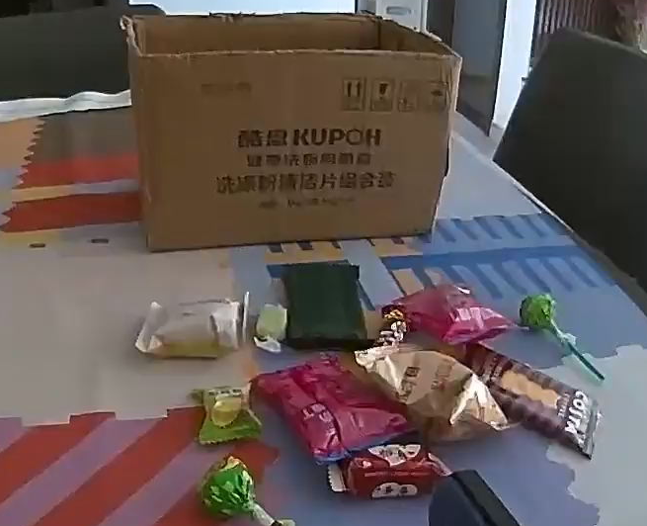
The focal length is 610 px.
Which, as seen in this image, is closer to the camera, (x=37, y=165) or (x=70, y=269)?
(x=70, y=269)

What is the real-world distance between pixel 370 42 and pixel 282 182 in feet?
0.645

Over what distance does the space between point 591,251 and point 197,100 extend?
35.5cm

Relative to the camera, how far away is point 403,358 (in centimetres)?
30.8

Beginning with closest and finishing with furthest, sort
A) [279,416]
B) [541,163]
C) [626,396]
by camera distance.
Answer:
[279,416] < [626,396] < [541,163]

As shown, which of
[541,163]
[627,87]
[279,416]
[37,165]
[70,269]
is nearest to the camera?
[279,416]

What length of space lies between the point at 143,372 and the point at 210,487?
10.8cm

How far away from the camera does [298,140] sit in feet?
1.370

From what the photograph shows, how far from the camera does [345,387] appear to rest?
31.3cm

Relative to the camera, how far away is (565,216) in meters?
0.916

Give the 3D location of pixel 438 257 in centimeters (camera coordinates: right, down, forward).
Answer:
(9.0, -0.5, 47.0)

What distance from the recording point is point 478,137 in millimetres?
3055

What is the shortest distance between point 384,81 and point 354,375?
0.202 metres

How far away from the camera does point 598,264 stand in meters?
0.488

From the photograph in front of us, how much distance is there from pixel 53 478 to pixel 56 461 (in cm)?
1.1

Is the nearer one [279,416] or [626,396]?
[279,416]

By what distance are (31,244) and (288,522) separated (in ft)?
1.026

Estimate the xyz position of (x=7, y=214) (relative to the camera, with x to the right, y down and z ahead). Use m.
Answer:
(-0.272, -0.046, 0.476)

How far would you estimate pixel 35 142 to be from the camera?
626 millimetres

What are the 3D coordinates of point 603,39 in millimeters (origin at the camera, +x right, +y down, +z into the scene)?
(477, -362, 881)

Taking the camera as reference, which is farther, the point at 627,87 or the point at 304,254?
the point at 627,87

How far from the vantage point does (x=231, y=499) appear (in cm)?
24.4

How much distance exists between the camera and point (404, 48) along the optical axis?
1.664 feet
